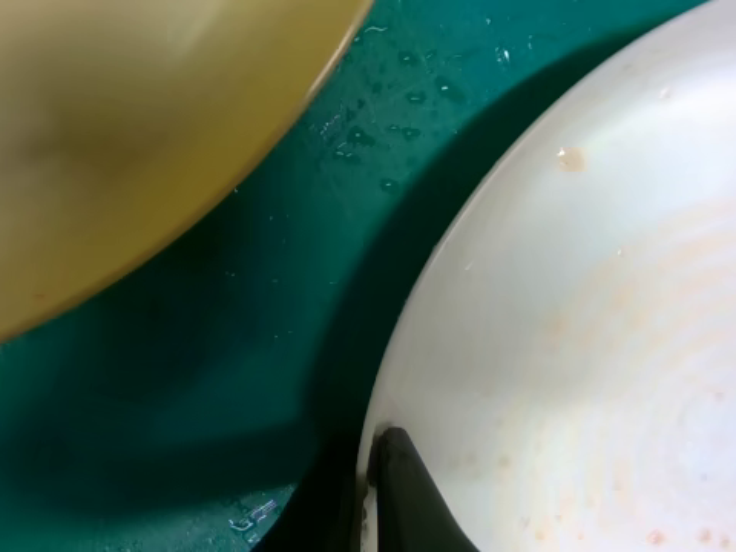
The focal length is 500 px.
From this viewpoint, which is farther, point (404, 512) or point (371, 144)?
point (371, 144)

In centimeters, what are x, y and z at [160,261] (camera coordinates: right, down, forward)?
(-3.5, -0.2, 8.3)

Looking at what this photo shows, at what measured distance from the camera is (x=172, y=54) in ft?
0.25

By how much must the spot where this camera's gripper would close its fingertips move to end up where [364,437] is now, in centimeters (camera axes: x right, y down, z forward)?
(0.1, -0.3, 0.1)

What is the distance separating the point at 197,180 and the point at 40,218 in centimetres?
2.4

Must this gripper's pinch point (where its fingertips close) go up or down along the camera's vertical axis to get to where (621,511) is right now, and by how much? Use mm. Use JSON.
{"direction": "down", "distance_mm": 20}

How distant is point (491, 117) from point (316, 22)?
36mm

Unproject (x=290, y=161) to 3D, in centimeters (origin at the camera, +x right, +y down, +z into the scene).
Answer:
(-1.3, -2.0, 8.5)

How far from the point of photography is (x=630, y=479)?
113 millimetres

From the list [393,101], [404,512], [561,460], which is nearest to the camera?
[404,512]

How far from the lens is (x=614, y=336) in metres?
0.11

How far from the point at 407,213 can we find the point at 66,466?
0.07 metres

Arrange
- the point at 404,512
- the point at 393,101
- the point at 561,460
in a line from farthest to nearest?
the point at 561,460
the point at 393,101
the point at 404,512

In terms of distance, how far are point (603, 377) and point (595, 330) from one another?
1.1 centimetres

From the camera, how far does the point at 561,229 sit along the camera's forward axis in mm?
98

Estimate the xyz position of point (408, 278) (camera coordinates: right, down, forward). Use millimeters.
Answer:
(8, 0, 94)

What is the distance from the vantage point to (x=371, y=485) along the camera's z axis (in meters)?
0.09

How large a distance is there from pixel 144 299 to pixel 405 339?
47 millimetres

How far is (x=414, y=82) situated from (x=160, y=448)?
0.262 ft

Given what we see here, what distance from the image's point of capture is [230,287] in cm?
8.7

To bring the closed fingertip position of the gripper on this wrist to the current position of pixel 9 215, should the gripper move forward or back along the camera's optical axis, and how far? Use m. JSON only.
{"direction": "back", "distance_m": 0.021}

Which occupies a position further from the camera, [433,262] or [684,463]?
[684,463]

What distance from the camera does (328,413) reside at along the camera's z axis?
96 millimetres

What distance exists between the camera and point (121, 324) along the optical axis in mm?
84

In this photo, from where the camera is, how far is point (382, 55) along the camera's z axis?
8.5 centimetres

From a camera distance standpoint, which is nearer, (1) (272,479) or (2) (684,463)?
(1) (272,479)

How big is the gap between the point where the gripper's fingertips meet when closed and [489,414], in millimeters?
28
